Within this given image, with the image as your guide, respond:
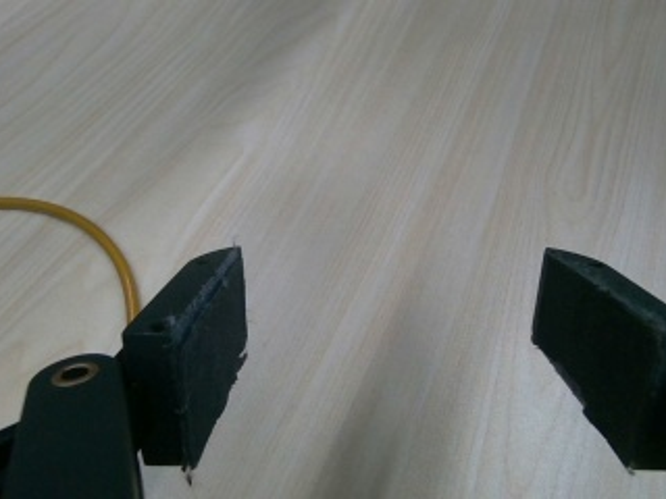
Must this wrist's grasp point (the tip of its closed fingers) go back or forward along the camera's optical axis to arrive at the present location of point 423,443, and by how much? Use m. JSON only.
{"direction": "forward", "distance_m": 0.044}

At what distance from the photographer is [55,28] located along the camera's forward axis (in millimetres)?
288

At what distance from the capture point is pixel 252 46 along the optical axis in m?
0.274

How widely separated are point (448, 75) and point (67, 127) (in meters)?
0.209

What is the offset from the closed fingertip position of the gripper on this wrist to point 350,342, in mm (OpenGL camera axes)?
(-7, -29, -64)

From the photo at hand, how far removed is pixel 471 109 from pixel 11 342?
0.239 meters

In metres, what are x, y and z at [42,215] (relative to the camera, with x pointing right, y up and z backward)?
(-0.133, 0.016, -0.212)

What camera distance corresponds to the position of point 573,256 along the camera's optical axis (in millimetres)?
91

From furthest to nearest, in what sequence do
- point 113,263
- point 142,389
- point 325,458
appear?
point 113,263 → point 325,458 → point 142,389

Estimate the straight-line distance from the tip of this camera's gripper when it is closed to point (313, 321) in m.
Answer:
0.076

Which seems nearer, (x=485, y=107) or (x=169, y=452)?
(x=169, y=452)

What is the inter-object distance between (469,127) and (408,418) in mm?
153

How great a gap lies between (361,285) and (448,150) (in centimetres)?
8.9

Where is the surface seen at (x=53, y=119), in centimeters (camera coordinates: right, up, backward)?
(-14.9, 6.9, -24.5)

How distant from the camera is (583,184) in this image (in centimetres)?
21.4

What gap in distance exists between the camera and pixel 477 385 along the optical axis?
0.166 m

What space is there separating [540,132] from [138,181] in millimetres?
205

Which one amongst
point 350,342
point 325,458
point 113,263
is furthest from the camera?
point 113,263

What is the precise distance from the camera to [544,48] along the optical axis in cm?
26.9

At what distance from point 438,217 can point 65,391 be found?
16.9 cm

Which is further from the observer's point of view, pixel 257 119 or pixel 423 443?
pixel 257 119

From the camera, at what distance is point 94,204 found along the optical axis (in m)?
0.215

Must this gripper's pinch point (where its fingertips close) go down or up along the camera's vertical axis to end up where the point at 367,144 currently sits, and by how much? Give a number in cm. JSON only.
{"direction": "up", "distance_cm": 6.1}

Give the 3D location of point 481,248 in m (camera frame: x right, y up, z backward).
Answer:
(0.066, 0.000, -0.197)

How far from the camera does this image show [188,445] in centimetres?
7.3

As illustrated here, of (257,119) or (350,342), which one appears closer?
(350,342)

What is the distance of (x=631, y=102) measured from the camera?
24.3 centimetres
